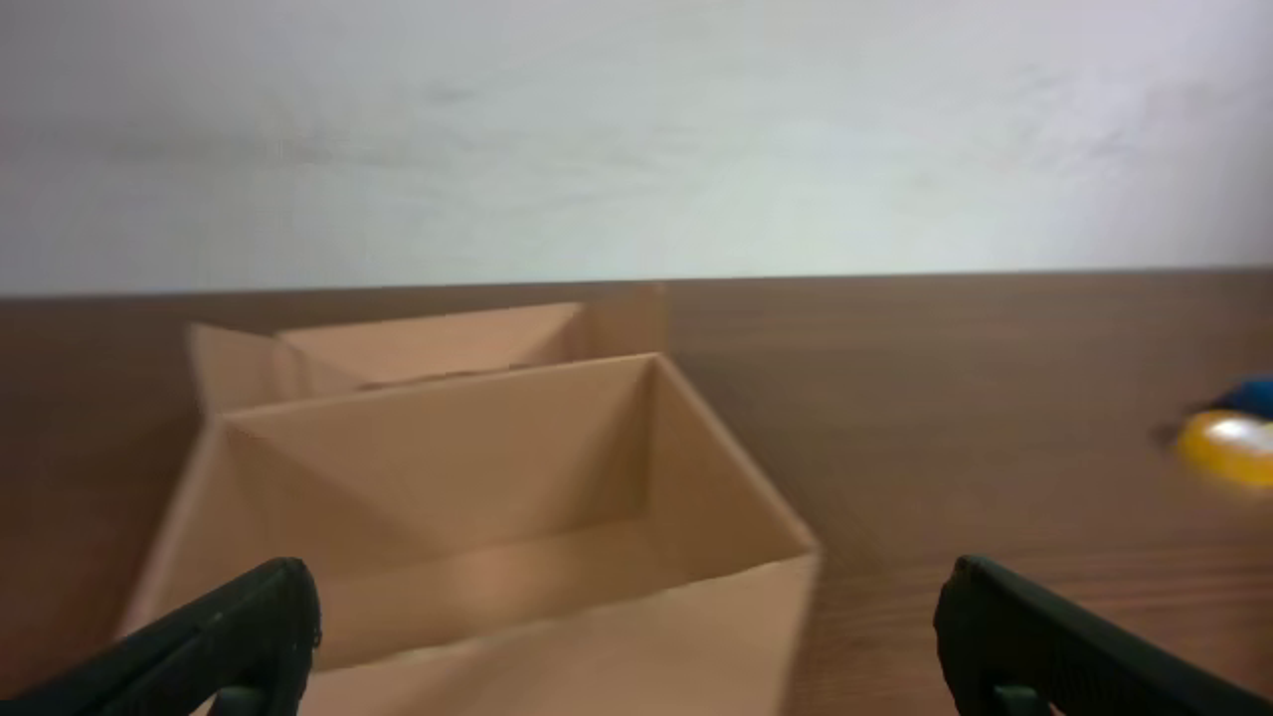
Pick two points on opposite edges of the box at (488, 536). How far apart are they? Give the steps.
Real size ≈ 20.4 cm
Edge pixels: (160, 536), (810, 536)
Size in the image = 810 − 160 = 650 px
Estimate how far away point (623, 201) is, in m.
0.603
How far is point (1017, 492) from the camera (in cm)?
38.4
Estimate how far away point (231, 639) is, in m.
0.075
